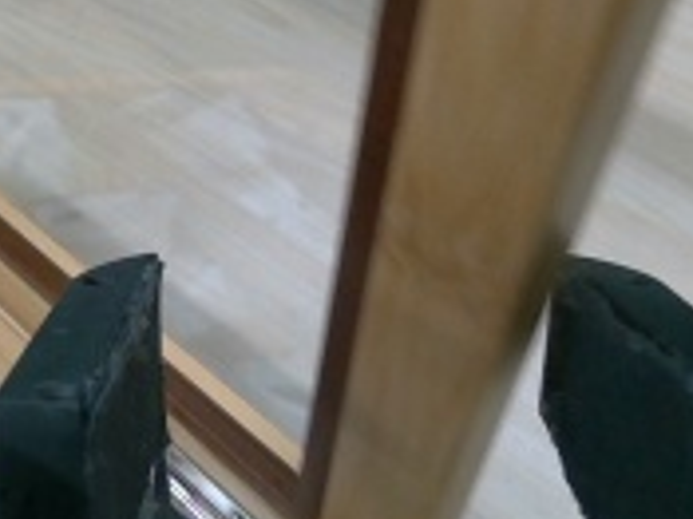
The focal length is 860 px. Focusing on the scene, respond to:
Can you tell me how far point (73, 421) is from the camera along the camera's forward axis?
6.7cm

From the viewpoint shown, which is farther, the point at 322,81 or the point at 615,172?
the point at 322,81

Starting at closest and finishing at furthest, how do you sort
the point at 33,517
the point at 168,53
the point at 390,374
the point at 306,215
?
the point at 33,517
the point at 390,374
the point at 306,215
the point at 168,53

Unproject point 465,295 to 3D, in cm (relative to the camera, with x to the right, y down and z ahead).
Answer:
(1.2, 0.4, 8.9)

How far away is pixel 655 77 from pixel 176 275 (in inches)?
7.35

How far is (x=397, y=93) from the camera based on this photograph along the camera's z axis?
89mm

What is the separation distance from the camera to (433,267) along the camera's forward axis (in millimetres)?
96

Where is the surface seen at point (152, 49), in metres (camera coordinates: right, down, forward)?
(-0.081, -0.087, 0.352)

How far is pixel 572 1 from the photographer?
0.246 feet

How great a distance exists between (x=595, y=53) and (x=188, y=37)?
0.301m

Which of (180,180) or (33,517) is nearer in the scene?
(33,517)

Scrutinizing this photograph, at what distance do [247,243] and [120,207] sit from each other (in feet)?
0.168

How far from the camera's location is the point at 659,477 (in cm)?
7.5

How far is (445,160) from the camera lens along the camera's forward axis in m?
0.089

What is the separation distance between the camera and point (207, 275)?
0.288 m

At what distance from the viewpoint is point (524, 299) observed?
0.080m

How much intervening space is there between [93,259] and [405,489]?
0.660 ft

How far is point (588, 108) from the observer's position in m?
0.080

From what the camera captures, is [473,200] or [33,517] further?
[473,200]

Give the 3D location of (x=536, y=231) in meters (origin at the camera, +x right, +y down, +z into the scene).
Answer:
(0.019, -0.003, 0.088)

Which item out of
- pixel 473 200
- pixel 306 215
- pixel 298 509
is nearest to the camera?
pixel 473 200

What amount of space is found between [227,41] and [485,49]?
0.938 feet
